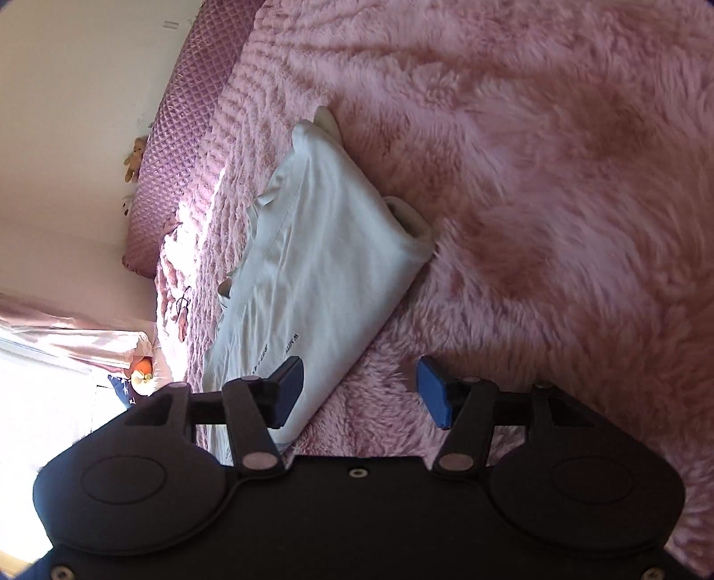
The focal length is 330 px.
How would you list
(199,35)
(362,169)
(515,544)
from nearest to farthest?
(515,544), (362,169), (199,35)

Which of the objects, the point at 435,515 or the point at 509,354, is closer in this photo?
the point at 435,515

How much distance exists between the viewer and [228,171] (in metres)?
1.069

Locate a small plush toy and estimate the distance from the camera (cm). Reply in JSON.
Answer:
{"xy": [133, 159], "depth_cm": 167.0}

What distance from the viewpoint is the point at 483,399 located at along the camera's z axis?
81mm

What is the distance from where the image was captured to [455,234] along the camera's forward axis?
141 mm

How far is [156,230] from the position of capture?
6.091 feet

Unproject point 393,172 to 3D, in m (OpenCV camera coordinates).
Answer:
(0.021, -0.071, 0.195)

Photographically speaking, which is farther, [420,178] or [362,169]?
[362,169]

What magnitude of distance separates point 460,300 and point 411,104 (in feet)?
0.438

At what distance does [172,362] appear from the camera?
1.351 metres

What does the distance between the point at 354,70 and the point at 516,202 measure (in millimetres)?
253

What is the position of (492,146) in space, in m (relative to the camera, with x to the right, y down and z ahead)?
(0.057, -0.061, 0.125)

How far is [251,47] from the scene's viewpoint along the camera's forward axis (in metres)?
1.134

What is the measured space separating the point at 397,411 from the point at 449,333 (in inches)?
2.01

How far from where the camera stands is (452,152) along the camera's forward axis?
14.9 cm

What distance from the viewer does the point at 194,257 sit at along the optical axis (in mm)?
1488

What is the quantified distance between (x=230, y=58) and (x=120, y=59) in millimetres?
841
